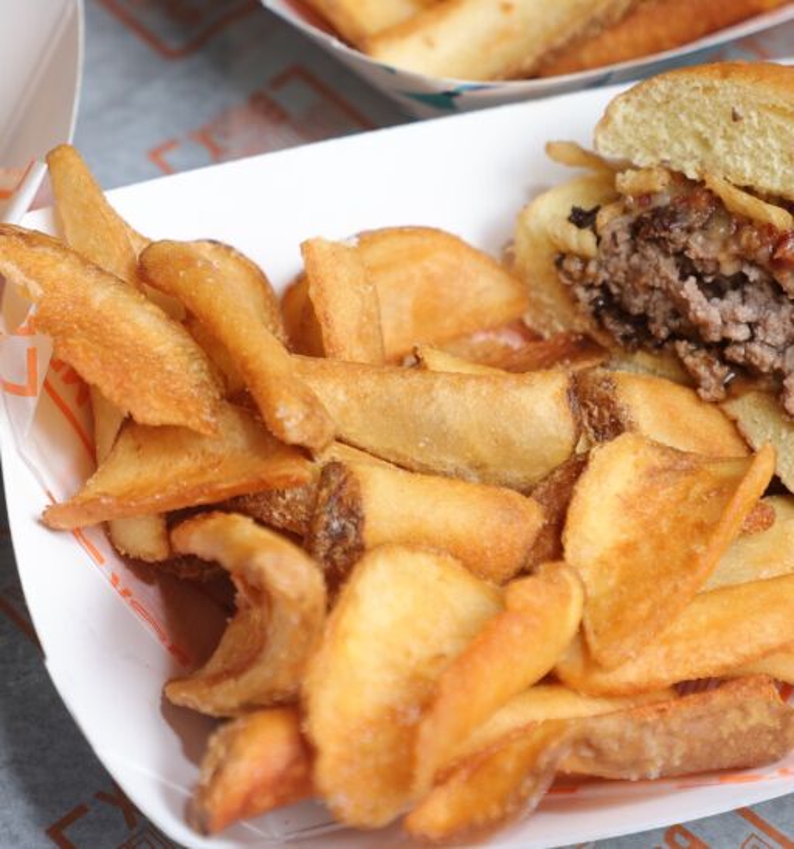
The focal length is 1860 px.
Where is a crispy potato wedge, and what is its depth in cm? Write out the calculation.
Position in the image: (385, 673)
Edges: (335, 815), (428, 552)
Apparent size = √((428 − 335)² + (815 − 552)²) = 279 px
Real size ≈ 5.5 cm
Distance = focal length × real size / apparent size = 1860 × 5.5 / 279 = 36.7 cm
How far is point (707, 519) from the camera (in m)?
0.393
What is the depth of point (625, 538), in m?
0.395
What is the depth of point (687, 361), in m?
0.463
